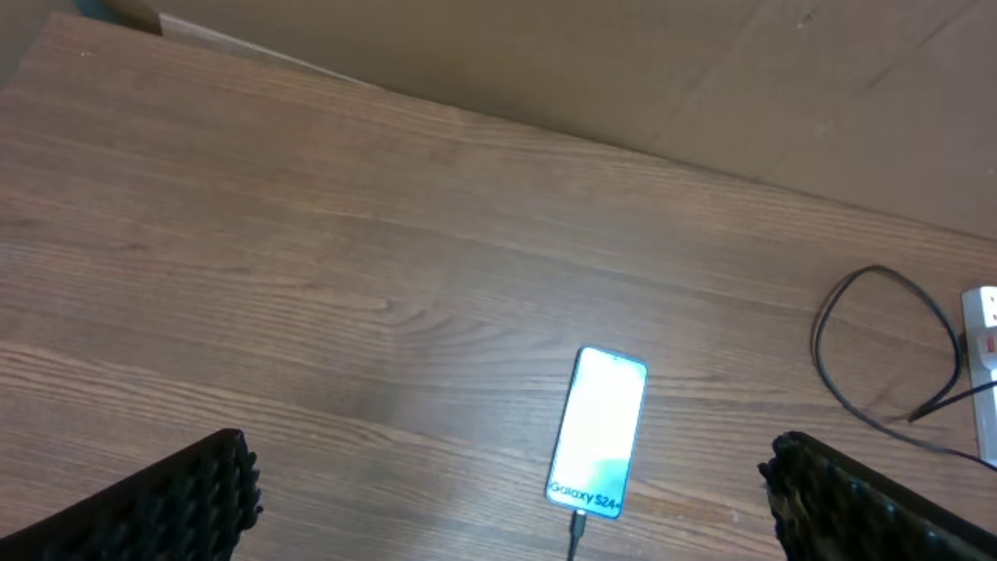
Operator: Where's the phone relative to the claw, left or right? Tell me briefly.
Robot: With respect to the fingers, the phone is located on the right.
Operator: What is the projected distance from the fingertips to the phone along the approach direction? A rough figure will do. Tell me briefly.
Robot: Along the tool axis, the phone sits beyond the tool tip by 31 centimetres.
